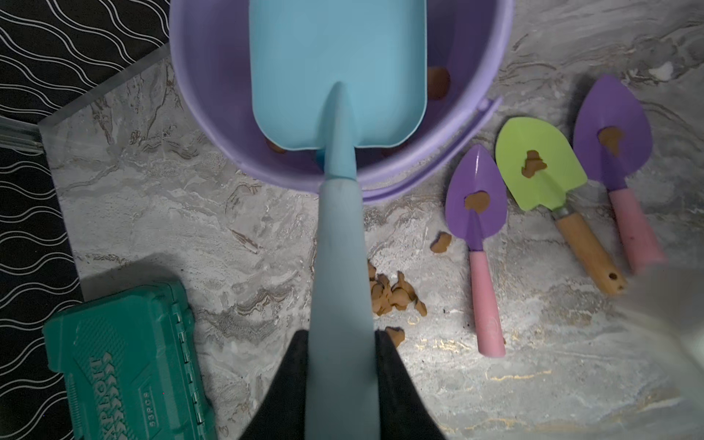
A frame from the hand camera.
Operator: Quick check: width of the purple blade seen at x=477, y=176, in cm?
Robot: 8.1 centimeters
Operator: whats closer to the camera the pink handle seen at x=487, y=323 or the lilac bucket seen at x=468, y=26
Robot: The lilac bucket
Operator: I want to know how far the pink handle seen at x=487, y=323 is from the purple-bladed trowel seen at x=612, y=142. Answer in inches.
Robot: 9.1 inches
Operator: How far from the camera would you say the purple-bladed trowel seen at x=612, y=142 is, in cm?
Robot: 27.0 centimeters
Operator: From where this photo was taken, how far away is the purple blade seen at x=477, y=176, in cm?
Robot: 28.5 centimeters
